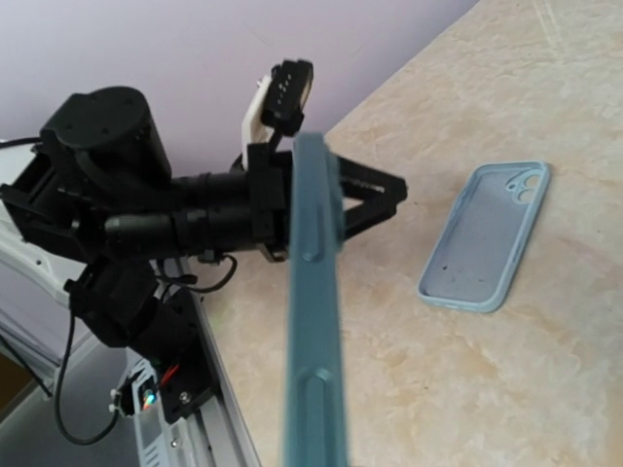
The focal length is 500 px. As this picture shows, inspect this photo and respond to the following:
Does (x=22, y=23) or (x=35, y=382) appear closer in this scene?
(x=22, y=23)

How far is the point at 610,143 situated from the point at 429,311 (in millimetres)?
214

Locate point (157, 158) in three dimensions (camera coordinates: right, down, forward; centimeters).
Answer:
(-9.0, -4.5, 28.9)

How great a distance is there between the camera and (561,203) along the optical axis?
1.231 feet

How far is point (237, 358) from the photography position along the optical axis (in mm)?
491

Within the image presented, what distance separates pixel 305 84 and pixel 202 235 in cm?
13.0

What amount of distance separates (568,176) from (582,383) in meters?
0.187

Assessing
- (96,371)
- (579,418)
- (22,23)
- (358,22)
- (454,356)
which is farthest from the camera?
(358,22)

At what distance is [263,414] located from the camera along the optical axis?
1.375 feet

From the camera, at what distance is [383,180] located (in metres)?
0.323

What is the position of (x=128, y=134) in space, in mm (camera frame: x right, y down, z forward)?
(-98, -55, 264)

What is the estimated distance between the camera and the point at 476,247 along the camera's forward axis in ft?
1.316

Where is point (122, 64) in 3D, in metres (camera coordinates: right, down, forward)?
(-0.242, -0.222, 0.610)

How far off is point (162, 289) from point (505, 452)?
508 millimetres

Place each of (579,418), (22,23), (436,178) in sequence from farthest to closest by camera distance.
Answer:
(22,23) → (436,178) → (579,418)

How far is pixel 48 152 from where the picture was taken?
28.6 centimetres

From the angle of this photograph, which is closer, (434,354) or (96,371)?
(434,354)

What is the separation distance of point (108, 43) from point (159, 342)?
0.384 metres

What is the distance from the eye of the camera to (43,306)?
2.310 ft

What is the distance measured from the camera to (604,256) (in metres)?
0.322

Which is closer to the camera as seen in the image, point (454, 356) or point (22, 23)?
point (454, 356)

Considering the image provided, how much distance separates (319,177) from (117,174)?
20.4 cm

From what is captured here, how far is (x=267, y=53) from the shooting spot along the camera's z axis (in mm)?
674
